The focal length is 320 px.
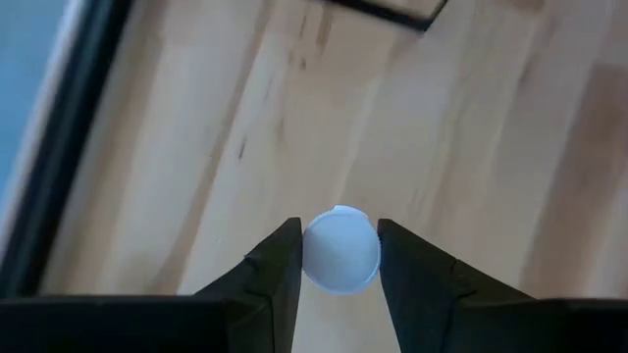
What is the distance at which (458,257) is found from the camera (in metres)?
0.22

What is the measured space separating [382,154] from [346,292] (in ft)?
0.46

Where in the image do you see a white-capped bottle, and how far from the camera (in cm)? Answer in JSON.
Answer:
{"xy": [341, 249], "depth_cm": 9.5}

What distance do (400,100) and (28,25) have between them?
271 mm

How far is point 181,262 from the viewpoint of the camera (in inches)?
8.75

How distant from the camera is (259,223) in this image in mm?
221

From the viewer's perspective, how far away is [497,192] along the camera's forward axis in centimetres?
21.7

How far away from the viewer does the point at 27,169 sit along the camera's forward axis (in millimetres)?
212

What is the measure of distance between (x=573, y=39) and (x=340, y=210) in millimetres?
233

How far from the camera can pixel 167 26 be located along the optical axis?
0.23 meters

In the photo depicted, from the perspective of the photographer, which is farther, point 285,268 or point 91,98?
point 91,98

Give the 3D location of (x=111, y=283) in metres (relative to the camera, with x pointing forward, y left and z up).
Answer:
(0.223, 0.145, -0.074)

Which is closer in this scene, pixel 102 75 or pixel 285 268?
pixel 285 268

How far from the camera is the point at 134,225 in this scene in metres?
0.22

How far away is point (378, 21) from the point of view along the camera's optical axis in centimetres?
22.1

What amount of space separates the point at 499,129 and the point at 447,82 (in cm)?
4.8

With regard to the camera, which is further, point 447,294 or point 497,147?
point 497,147

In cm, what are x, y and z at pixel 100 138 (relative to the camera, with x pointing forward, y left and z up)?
(22.6, 15.4, 2.9)
